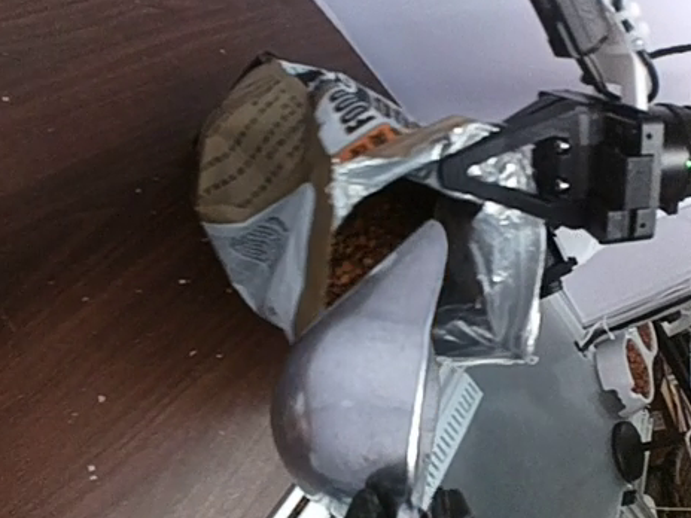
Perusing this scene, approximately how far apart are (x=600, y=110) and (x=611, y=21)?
46mm

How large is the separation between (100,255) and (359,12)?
0.60 m

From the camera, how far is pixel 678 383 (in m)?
1.09

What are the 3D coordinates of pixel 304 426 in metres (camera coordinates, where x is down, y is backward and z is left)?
(0.034, -0.100, 0.009)

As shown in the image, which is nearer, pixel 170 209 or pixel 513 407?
pixel 170 209

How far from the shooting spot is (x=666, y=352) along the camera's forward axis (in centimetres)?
109.3

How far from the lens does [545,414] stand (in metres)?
0.64

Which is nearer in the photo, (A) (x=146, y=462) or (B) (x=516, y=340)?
(B) (x=516, y=340)

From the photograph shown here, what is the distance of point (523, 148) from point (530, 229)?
1.85 inches

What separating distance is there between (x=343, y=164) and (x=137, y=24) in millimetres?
394

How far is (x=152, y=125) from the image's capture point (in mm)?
449

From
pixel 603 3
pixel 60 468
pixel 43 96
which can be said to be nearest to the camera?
pixel 603 3

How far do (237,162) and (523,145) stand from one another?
19.9 cm

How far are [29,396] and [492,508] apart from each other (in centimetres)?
47.6

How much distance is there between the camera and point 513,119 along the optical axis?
9.63 inches

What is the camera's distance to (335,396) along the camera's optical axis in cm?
9.9

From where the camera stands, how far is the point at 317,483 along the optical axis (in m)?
0.10

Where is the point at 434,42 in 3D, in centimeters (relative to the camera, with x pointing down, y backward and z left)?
(-33.7, -72.2, -13.2)

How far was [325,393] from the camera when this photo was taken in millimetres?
100

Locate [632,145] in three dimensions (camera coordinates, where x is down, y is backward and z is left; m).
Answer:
(-0.054, -0.203, -0.133)

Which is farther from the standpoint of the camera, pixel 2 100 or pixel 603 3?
pixel 2 100

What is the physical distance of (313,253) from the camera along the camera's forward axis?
260mm

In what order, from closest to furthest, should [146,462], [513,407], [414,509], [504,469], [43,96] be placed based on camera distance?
[414,509] < [146,462] < [43,96] < [504,469] < [513,407]
